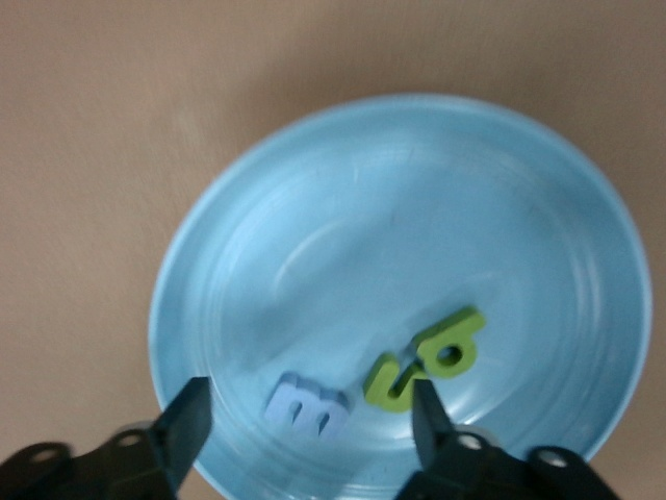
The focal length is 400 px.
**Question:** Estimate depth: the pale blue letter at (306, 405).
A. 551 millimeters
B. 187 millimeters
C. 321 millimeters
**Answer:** B

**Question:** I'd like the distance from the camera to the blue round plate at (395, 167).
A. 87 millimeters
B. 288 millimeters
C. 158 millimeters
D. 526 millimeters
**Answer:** C

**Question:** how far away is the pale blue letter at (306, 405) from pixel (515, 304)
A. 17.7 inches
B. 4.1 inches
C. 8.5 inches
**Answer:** B

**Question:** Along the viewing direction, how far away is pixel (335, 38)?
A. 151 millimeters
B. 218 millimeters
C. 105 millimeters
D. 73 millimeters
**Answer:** A

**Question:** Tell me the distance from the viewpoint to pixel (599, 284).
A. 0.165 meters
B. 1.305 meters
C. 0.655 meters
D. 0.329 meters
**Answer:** A

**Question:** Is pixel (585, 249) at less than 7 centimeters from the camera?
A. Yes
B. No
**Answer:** B

